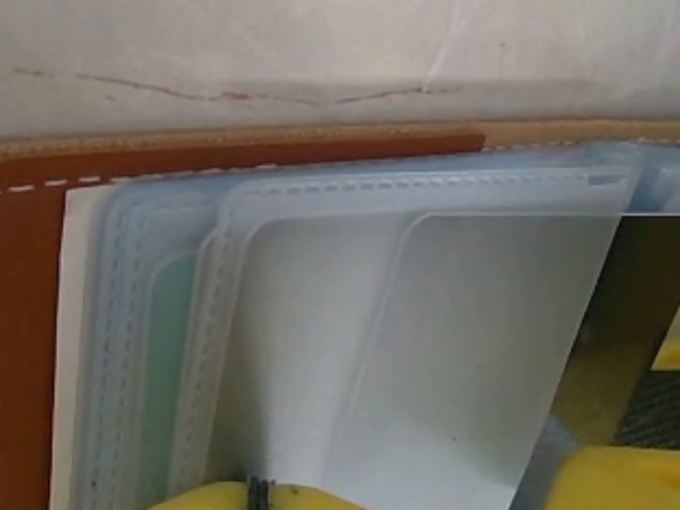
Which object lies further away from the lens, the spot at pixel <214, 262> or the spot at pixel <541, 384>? the spot at pixel <541, 384>
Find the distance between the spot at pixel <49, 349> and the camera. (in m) 0.077 m
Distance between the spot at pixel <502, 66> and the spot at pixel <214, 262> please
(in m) 0.041 m
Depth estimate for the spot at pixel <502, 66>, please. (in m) 0.099 m
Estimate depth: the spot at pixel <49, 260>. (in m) 0.073 m
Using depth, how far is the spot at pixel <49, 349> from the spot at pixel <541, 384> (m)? 0.072 m
